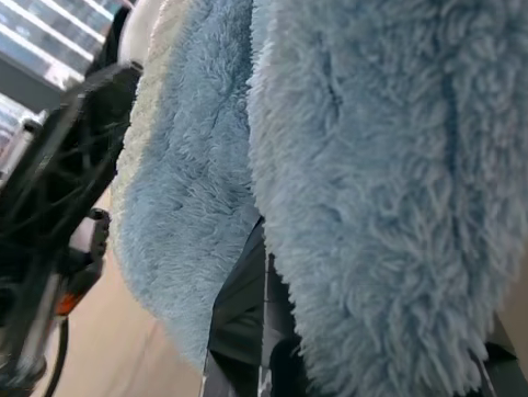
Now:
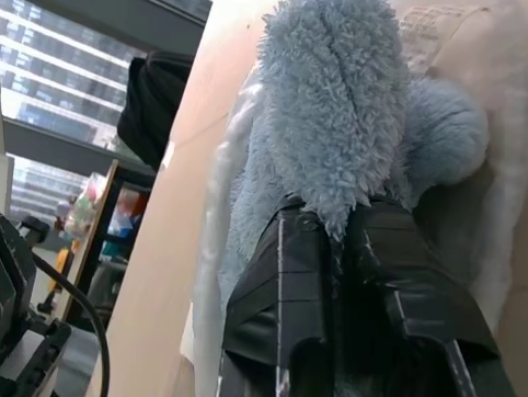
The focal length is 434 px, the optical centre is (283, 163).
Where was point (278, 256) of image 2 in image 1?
on the gripper
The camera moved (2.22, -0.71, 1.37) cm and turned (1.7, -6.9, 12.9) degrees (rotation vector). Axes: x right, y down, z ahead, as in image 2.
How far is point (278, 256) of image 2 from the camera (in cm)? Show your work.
Match in image 1: it moves with the camera, so can't triangulate
Depth: about 6.5 cm
